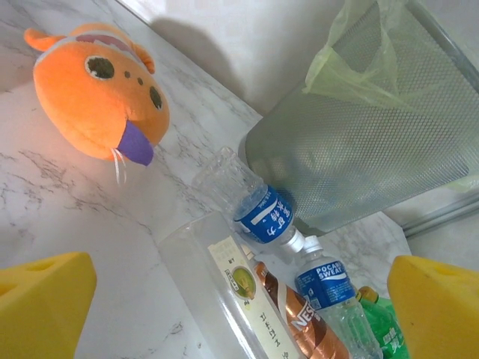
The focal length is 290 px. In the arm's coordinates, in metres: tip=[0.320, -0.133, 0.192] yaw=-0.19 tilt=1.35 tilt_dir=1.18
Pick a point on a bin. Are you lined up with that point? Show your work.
Bin: at (374, 127)
Where the gripper would land if lowered straight down: (64, 358)
Error right in the image ≈ 0.168 m
Error up in the image ≈ 0.210 m
Image right, in the arm's axes = (cos(yaw), sin(yaw)) = (cos(-0.19), sin(-0.19)) = (0.982, -0.189)
Image up, in the arm's axes = (-sin(yaw), cos(yaw)) = (0.189, 0.982)
Move = error right × image right + error up × image up = 0.168 × (0.982, -0.189) + 0.210 × (0.189, 0.982) = (0.205, 0.174) m
New position = tip + move = (0.320, -0.133) + (0.205, 0.174) = (0.525, 0.041) m
Length of the move = √(0.205² + 0.174²) = 0.269 m
Lined up (within 0.02 m)? 0.269 ≥ 0.02, so no
